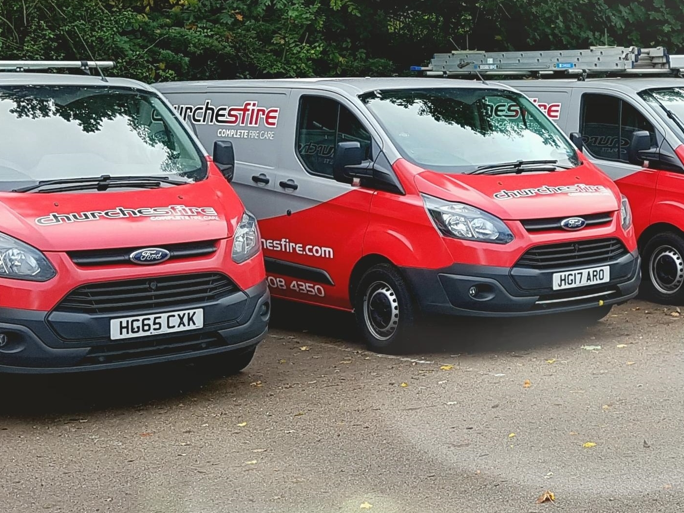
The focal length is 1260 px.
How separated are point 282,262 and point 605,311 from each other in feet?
8.24

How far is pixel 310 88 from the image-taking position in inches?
381

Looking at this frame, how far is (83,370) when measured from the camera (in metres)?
6.82

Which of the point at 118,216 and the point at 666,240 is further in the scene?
the point at 666,240

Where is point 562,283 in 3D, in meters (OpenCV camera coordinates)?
(1.52, 0.19, 8.69)

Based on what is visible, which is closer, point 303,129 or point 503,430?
point 503,430

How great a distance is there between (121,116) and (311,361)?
83.6 inches

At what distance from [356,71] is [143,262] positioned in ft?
31.7

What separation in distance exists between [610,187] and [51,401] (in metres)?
4.30

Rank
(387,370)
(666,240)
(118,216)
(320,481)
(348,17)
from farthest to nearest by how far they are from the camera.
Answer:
(348,17) → (666,240) → (387,370) → (118,216) → (320,481)

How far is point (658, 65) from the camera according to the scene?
1257cm

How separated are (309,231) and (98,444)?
328cm

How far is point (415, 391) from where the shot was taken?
25.1ft

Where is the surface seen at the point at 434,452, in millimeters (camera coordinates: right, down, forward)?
(461, 980, 6321)

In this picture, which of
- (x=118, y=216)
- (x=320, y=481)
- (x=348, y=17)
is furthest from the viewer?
(x=348, y=17)

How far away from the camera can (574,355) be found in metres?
8.67

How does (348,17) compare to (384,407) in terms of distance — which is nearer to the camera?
(384,407)

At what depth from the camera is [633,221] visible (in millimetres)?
11002

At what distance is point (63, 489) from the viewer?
5811 mm

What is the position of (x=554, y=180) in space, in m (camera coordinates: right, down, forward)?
(1.53, -0.54, 9.05)

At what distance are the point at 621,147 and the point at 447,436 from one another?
5326 millimetres

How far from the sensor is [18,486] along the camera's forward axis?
588 centimetres

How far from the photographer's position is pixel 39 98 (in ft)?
25.9
